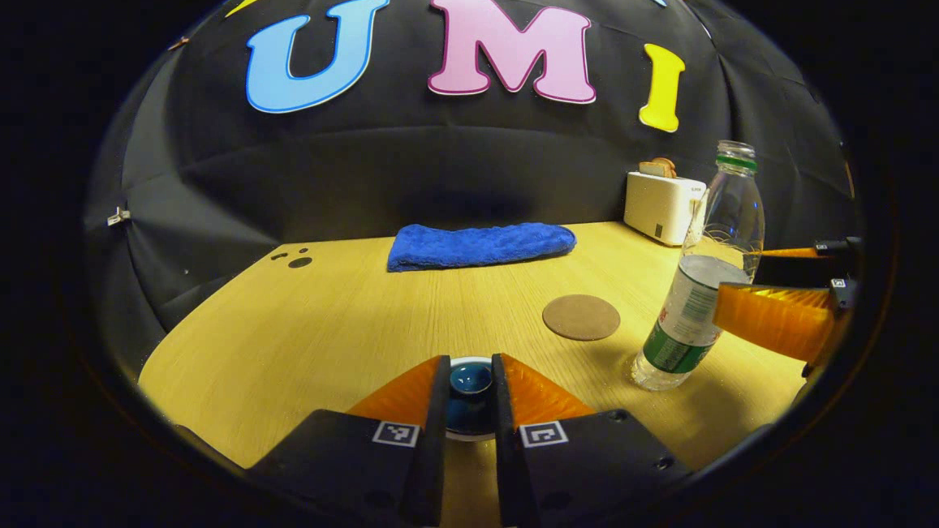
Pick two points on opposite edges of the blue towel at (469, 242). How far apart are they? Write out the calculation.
Real size ≈ 34.5 cm
Opposite edges: (391, 248), (574, 235)
Size in the image = sqrt((574 - 391)^2 + (248 - 235)^2) = 183 px
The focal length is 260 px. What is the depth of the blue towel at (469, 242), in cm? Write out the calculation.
Depth = focal length * real size / size in the image = 260 * 34.5 / 183 = 49.0 cm
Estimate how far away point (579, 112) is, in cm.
46.0
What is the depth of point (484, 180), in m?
0.53
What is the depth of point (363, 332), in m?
0.27
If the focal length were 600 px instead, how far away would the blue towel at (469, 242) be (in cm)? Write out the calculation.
Depth = focal length * real size / size in the image = 600 * 34.5 / 183 = 113.1 cm
